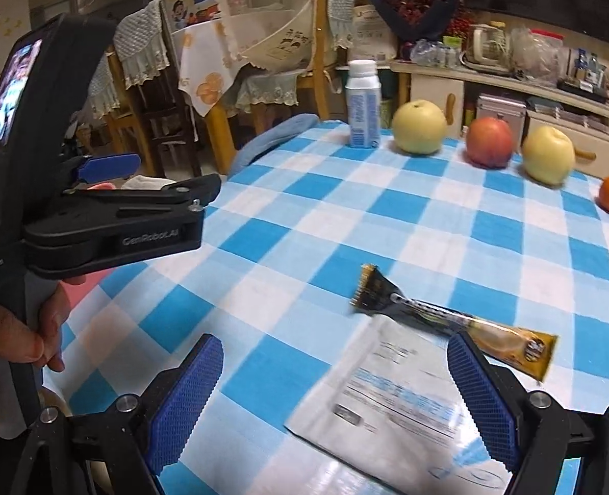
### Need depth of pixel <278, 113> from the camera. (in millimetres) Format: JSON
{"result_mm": 1824}

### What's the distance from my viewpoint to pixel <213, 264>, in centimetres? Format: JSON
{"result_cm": 29.4}

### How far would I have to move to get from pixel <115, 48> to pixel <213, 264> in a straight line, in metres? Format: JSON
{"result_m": 1.550}

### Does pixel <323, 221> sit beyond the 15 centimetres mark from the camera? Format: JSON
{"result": true}

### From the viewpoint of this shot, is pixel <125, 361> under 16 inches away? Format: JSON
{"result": true}

